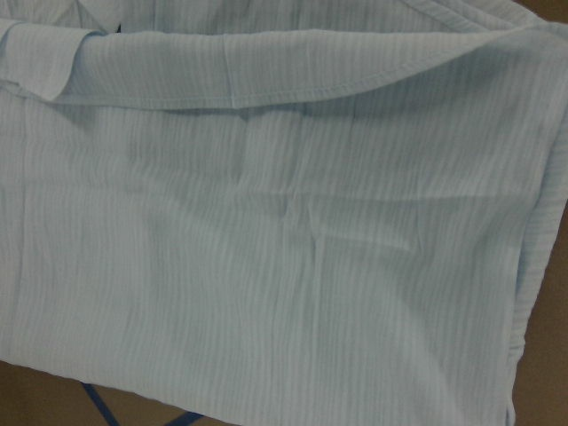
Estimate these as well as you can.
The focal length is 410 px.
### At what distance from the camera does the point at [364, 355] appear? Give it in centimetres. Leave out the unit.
27.1

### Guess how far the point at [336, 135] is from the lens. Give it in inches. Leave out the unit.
10.6

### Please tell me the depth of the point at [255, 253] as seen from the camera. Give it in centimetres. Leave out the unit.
29.5

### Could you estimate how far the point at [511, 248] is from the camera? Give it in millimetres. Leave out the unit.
235

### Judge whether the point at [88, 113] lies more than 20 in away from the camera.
No

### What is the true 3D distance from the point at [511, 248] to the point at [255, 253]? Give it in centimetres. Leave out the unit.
16.3

